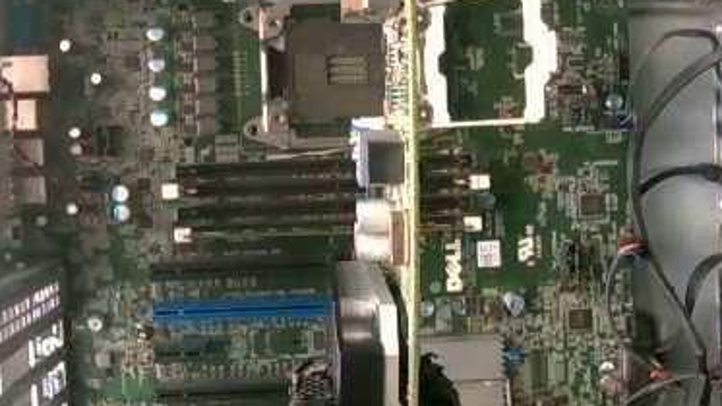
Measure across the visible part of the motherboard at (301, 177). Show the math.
True span ≈ 28.5 cm
Opposite edges: (49, 177), (624, 177)
Span in pixels = 624 − 49 = 575 px
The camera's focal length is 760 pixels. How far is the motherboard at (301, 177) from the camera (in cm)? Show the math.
Depth = focal length × true span / span in pixels = 760 × 28.5 / 575 = 37.7 cm
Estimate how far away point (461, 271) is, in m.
0.384
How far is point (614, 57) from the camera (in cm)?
38.2
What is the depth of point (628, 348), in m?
0.377
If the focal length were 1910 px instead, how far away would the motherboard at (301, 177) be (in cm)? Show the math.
Depth = focal length × true span / span in pixels = 1910 × 28.5 / 575 = 94.7 cm
